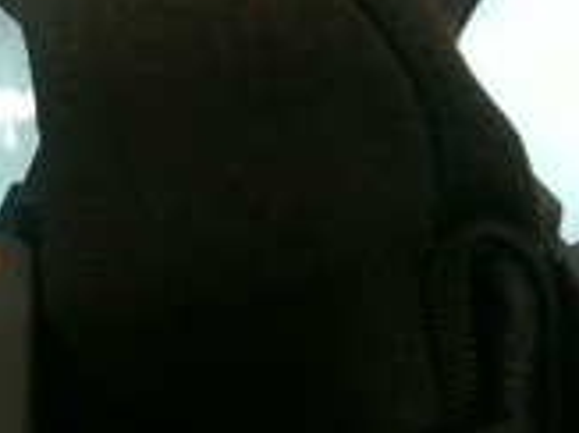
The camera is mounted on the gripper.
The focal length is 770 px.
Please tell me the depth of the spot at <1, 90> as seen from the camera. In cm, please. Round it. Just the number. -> 15
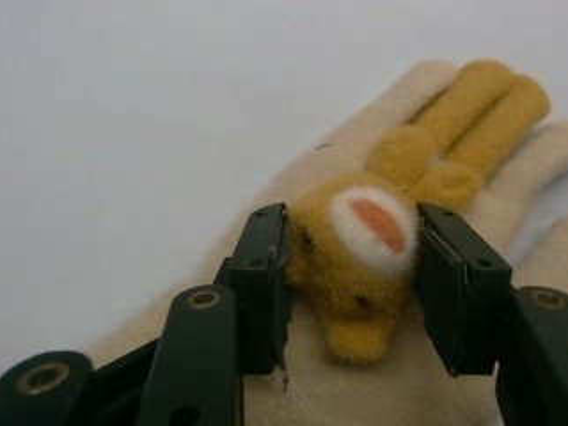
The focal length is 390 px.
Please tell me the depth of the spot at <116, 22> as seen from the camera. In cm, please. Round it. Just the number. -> 19
